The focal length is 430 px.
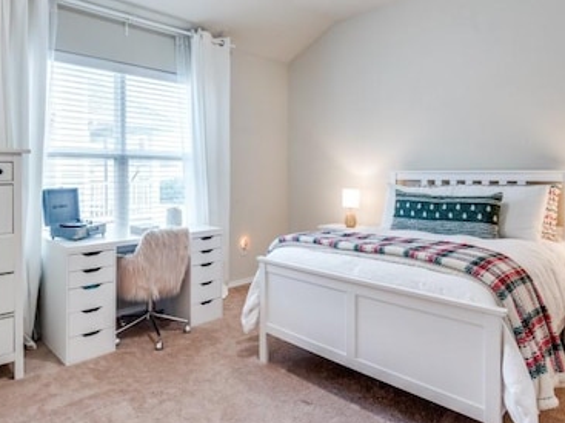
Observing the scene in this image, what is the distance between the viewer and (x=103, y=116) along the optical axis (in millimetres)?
3226

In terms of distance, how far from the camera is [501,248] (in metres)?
2.72

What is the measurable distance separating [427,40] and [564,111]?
1.21 meters

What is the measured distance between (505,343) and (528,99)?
2320 mm

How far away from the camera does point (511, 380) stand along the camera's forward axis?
1.80 metres

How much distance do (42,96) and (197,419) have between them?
2.25 metres

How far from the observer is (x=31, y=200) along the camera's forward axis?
2.68 meters

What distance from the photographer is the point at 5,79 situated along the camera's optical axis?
2485mm

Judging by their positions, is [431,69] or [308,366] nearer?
[308,366]

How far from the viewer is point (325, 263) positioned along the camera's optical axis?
243 centimetres

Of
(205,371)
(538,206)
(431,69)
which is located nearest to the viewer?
(205,371)

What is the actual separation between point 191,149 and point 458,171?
2.25 meters

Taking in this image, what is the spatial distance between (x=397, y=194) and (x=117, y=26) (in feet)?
8.62

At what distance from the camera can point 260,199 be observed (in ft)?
15.3

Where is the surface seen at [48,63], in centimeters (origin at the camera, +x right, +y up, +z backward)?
(-165, 104, -276)

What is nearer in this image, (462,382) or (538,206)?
(462,382)

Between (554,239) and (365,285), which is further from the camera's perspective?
(554,239)

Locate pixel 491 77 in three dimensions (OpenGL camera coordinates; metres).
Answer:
(1.62, 1.07, -3.60)

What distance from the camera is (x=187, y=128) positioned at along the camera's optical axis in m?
3.74

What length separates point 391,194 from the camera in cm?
380

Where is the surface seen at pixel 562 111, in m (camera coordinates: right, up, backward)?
(1.95, 0.73, -3.32)

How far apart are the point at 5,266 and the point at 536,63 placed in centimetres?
384

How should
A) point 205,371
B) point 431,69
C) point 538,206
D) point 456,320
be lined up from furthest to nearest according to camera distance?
point 431,69, point 538,206, point 205,371, point 456,320
